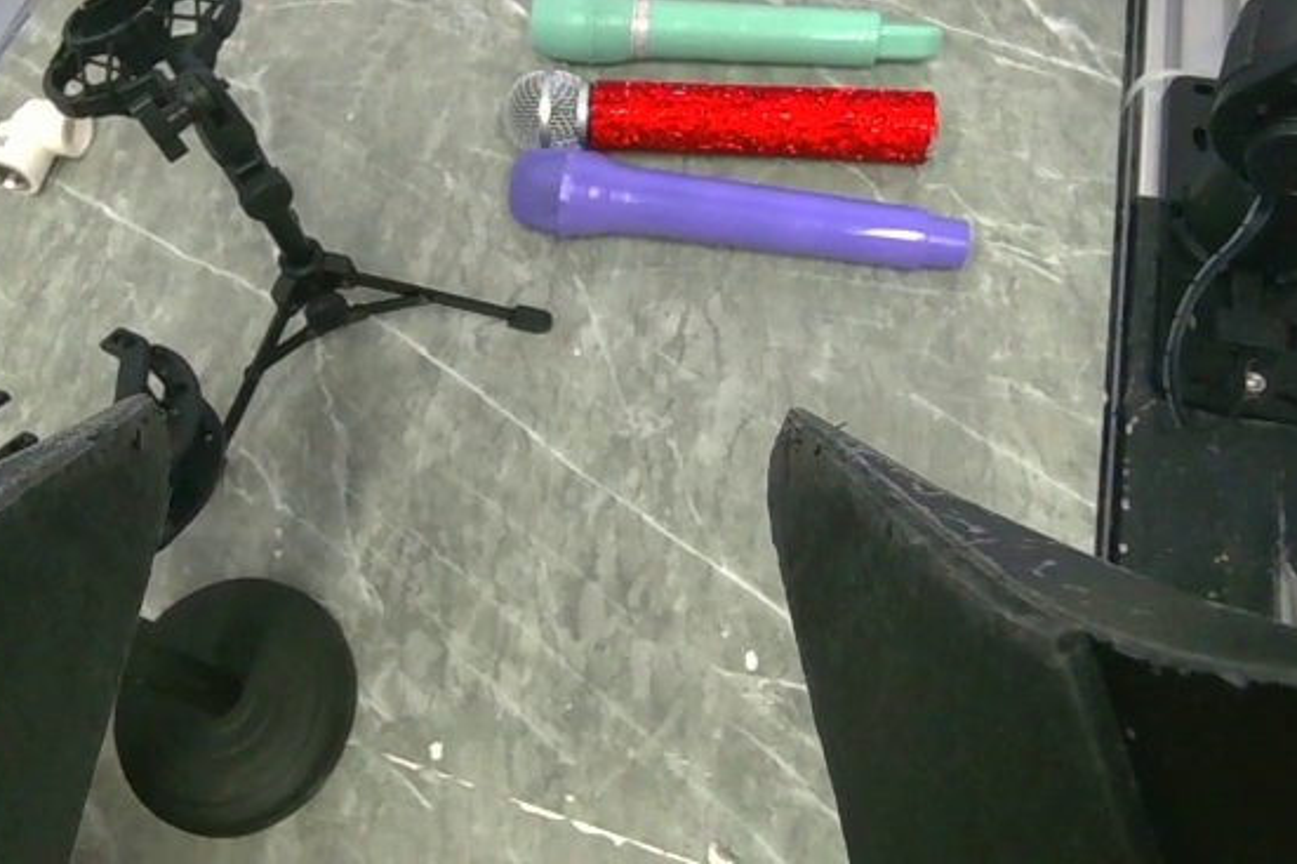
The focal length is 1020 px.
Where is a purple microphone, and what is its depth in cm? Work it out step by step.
Pixel: (577, 194)
Opposite edges: (512, 187), (969, 230)
Size in pixels = √((969 − 512)² + (230 − 187)²) = 459 px
Actual size ≈ 23.2 cm
Distance = focal length × actual size ÷ size in pixels = 1020 × 23.2 ÷ 459 = 51.6 cm
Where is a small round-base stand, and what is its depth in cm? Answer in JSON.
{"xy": [238, 688], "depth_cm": 44.7}
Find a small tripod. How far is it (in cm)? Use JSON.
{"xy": [149, 29], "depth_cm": 43.0}
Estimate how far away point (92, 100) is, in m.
0.419
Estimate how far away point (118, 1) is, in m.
0.456
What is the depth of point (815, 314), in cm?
52.3
